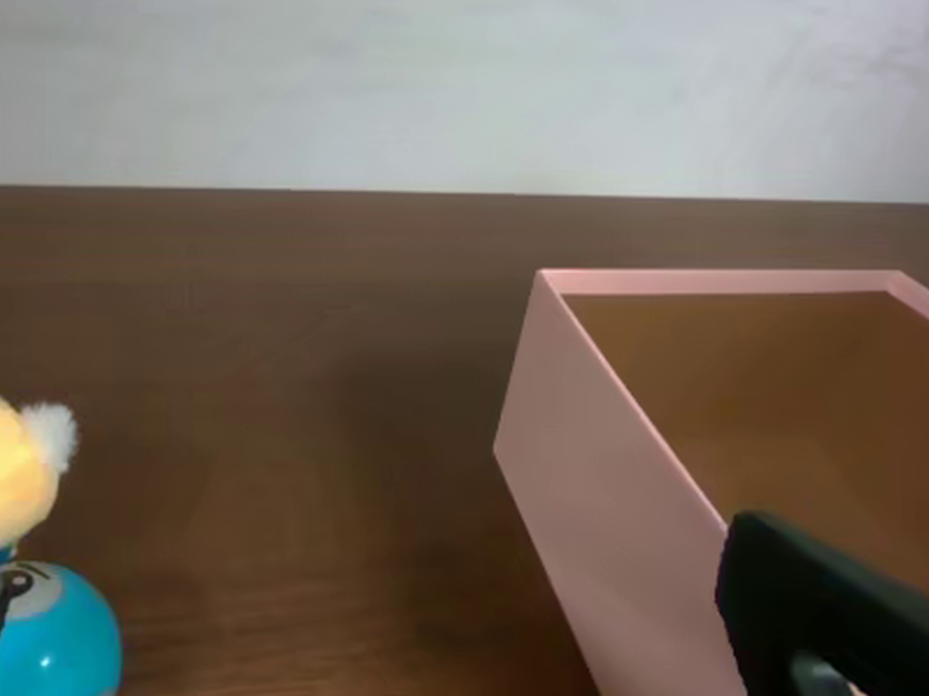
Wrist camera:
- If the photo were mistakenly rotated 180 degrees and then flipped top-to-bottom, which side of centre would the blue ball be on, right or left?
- right
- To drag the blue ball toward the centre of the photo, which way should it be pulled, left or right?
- right
